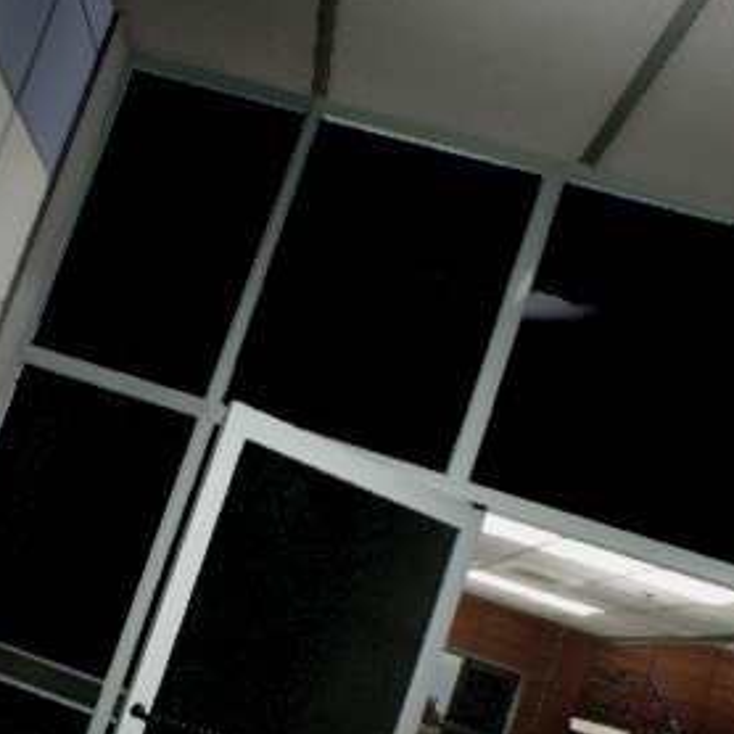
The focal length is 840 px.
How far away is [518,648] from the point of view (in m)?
15.6

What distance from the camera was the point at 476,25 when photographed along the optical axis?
299cm

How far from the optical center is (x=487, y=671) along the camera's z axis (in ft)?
51.4

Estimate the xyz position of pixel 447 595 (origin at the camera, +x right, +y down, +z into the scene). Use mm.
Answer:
(268, 811, 2964)

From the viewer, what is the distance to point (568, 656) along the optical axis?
15.7m

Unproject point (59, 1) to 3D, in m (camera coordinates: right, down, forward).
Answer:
(-1.00, -1.14, 2.82)

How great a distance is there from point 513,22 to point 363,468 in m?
1.41

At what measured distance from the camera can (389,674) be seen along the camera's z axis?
282 cm

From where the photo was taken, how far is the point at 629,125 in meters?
3.25

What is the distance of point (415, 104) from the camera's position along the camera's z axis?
340 centimetres

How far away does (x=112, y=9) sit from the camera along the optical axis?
3285 millimetres

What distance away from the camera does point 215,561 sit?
258 centimetres

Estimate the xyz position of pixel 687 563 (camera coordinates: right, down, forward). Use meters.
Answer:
(1.05, 0.70, 3.09)

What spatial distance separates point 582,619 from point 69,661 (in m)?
12.9
